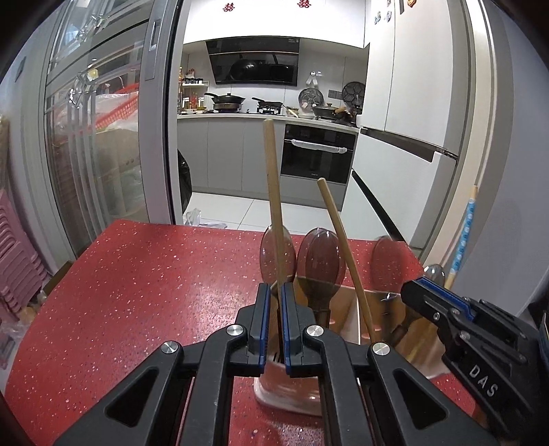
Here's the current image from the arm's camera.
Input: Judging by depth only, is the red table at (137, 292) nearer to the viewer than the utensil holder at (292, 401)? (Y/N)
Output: N
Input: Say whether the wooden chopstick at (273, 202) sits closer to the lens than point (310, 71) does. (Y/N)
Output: Y
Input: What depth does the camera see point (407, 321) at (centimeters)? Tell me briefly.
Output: Estimated at 14.5 cm.
